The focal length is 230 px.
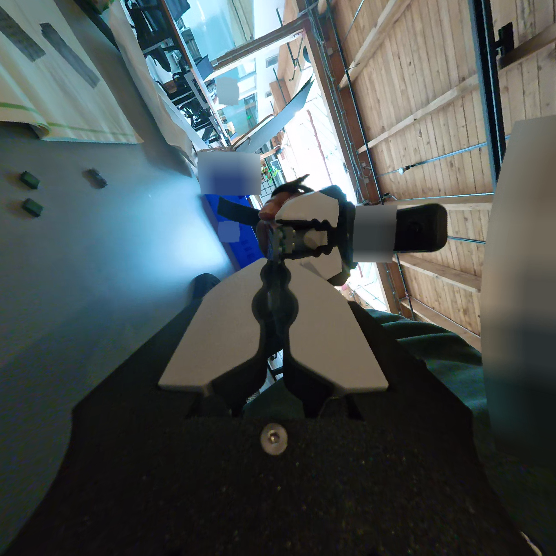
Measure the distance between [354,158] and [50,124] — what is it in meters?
5.609

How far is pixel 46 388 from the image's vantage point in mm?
109

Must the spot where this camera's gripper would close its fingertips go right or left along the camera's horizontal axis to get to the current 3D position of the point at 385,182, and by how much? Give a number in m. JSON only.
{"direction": "right", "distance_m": 2.225}

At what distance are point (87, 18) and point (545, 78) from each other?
328.2 centimetres

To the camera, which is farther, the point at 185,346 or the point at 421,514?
the point at 185,346

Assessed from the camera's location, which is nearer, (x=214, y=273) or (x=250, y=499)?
(x=250, y=499)

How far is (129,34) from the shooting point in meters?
0.392

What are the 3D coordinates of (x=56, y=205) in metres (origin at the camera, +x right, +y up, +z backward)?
(-0.148, 0.048, -0.155)

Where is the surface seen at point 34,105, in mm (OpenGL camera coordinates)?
(-173, 123, -166)

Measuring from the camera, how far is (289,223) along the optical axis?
0.161 m

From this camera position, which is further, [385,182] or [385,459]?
[385,182]

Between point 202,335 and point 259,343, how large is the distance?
0.063 feet

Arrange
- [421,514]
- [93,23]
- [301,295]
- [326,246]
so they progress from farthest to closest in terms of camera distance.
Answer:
[93,23] → [326,246] → [301,295] → [421,514]

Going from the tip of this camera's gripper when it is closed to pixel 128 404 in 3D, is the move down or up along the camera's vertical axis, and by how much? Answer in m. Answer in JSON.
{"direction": "down", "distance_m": 0.041}

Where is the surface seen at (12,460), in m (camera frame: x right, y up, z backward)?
(-0.102, -0.070, -0.089)

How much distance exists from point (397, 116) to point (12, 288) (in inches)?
195.71

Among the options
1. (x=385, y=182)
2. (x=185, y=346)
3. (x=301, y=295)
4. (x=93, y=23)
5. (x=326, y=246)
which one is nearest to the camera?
(x=185, y=346)

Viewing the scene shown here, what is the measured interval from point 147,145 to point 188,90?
405.0 centimetres

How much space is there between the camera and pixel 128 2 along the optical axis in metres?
2.491

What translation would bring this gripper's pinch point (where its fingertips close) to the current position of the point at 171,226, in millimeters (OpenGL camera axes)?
(-146, 62, -178)

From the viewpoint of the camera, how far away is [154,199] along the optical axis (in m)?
0.307

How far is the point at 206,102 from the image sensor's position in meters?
3.326

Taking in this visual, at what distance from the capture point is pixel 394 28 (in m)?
3.163

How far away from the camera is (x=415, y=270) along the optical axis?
4.966 metres

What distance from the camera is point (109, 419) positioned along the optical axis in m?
0.055

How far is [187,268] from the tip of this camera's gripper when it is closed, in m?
0.215

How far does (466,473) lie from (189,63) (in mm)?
3488
